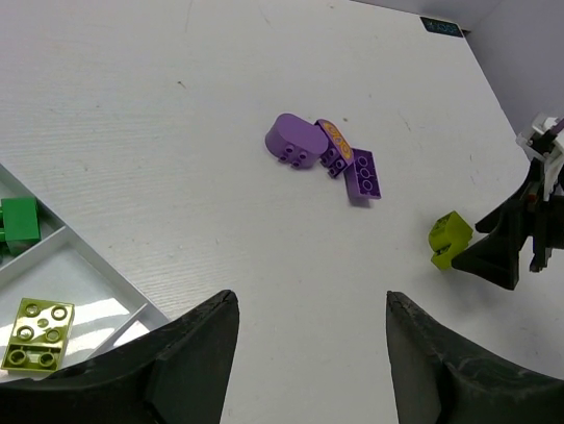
If the green lego at pixel 450,237 were pushed sideways toward the image's middle, would it go right or left?
left
If this photo were cut into a left photo and a right photo, which one, left or right, would the white ridged plastic tray at pixel 60,270 mostly fit into?
left
If I nudge the green lego at pixel 450,237 horizontally to increase its separation from the gripper, does it move left or right?
right
